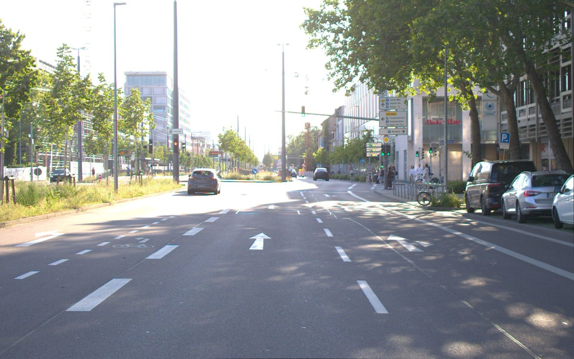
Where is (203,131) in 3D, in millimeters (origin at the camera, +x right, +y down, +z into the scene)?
(-5971, -3241, 74608)

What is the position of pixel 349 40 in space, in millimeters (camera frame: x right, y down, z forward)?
(3288, -6816, 51917)

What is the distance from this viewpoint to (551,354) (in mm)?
8453

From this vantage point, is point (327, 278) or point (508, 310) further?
point (327, 278)

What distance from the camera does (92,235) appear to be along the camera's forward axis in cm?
2123

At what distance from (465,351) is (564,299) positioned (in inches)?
159

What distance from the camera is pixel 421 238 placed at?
21.9 m

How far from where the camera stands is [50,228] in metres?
23.3

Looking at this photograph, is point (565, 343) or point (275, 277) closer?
point (565, 343)

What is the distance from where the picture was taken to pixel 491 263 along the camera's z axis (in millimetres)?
16625

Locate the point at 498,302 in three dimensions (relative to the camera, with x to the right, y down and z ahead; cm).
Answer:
(243, 144, 1169)

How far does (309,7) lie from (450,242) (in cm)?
3294

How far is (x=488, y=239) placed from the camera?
21930 millimetres

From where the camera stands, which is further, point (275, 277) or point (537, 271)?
point (537, 271)

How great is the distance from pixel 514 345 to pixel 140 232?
14.9m

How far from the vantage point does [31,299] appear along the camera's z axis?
11.3 metres

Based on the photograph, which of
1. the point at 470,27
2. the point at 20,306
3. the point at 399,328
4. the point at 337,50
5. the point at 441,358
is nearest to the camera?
the point at 441,358

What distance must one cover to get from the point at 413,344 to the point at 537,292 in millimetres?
4393

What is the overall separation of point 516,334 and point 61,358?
4.13 m

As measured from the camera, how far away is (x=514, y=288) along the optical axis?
1317cm

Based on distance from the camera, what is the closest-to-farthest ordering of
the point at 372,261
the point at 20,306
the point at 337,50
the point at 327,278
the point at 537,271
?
the point at 20,306 → the point at 327,278 → the point at 537,271 → the point at 372,261 → the point at 337,50

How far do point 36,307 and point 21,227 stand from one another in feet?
44.0

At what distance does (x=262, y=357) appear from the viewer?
8.17 meters
